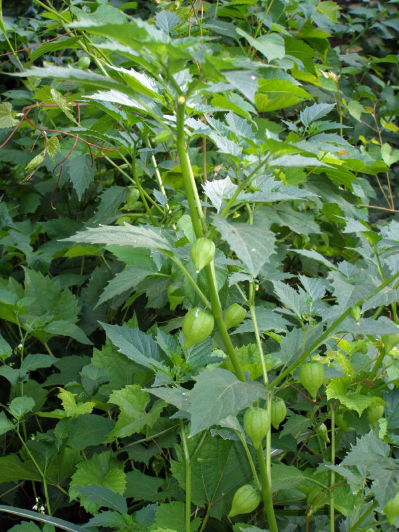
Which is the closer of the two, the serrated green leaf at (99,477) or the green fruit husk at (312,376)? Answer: The green fruit husk.
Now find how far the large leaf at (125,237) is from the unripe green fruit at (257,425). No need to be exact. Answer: ~17 cm.
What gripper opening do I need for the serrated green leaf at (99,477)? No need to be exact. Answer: ~6 cm.
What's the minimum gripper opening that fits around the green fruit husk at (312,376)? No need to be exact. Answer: ~2 cm.
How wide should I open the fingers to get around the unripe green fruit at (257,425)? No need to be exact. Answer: ~2 cm.
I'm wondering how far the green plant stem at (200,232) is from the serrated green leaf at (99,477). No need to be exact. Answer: ~33 cm.
